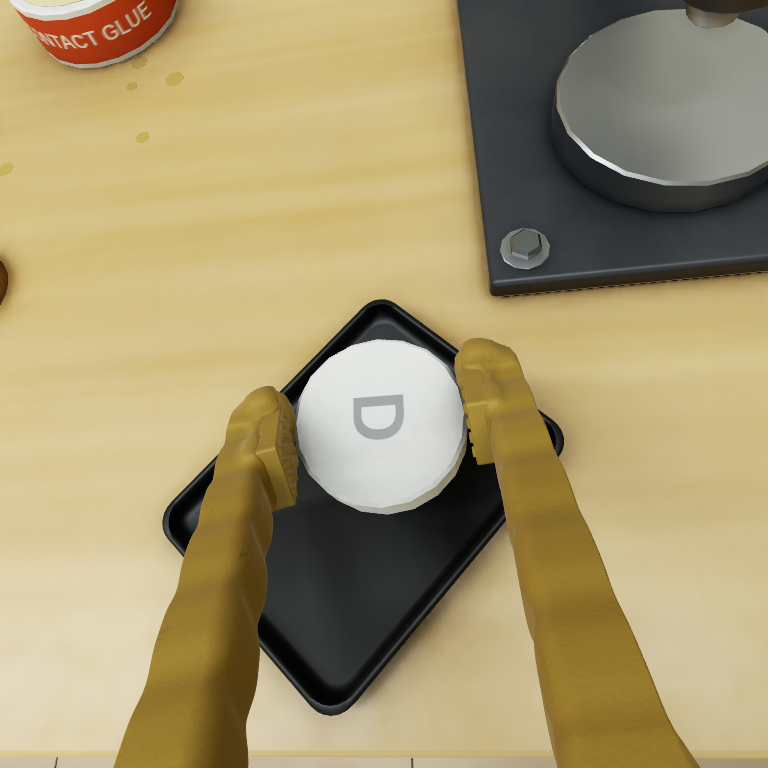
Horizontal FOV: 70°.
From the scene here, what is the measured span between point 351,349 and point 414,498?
0.052m

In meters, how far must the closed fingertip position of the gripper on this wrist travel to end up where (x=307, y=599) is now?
0.083

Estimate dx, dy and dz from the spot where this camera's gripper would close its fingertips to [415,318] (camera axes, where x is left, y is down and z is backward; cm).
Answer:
(-1.5, -3.3, -5.5)

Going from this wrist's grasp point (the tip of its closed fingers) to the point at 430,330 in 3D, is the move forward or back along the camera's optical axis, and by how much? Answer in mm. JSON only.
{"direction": "forward", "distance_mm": 52}

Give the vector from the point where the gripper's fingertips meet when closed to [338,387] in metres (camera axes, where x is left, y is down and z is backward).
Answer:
(0.012, -0.005, 0.001)

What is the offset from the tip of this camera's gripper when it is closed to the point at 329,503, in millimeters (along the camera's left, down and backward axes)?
(19, 41, -40)

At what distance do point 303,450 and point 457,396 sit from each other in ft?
0.162

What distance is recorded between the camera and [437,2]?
31.4cm

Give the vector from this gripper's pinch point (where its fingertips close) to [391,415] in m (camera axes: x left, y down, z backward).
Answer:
(-0.005, 0.004, 0.007)

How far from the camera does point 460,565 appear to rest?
0.624 ft

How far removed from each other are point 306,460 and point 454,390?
0.050 m

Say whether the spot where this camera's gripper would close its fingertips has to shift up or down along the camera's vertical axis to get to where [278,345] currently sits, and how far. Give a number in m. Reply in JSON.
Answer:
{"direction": "up", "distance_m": 0.023}

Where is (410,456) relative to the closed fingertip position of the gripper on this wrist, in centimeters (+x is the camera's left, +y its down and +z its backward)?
(-1.0, 1.6, 1.2)

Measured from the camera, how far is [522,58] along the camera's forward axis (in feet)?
0.895

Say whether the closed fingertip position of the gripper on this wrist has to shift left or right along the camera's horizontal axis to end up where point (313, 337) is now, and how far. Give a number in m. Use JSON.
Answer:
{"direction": "left", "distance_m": 0.029}

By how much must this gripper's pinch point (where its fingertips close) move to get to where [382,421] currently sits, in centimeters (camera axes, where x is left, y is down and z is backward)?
(-0.2, 0.6, 0.7)

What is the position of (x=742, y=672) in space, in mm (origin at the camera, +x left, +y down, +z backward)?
(-116, 94, -178)

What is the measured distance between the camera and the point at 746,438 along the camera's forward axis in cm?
20.4

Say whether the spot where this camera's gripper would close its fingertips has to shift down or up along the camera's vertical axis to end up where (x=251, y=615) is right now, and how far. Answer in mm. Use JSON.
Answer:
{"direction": "down", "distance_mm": 36}

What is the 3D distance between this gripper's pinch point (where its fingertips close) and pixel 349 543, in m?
0.065
